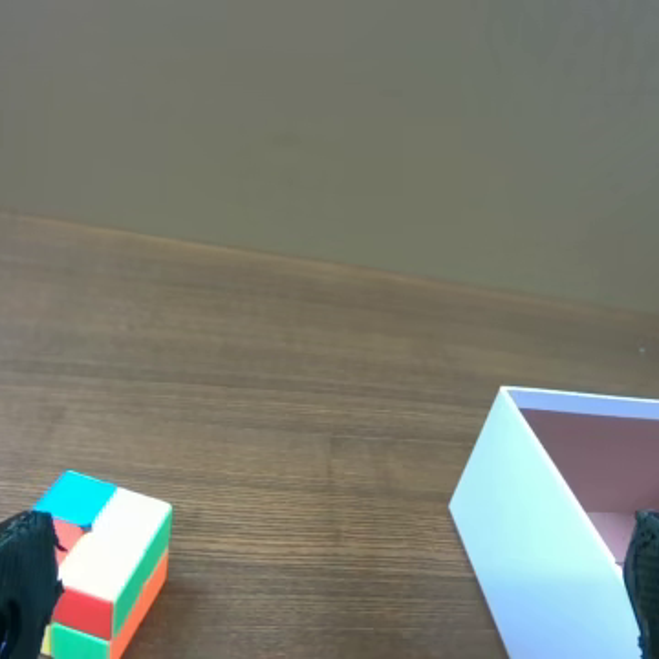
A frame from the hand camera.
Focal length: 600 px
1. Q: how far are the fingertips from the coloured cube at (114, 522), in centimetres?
17.2 cm
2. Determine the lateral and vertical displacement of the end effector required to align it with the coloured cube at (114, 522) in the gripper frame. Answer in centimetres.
9.1 cm left, 10.0 cm down
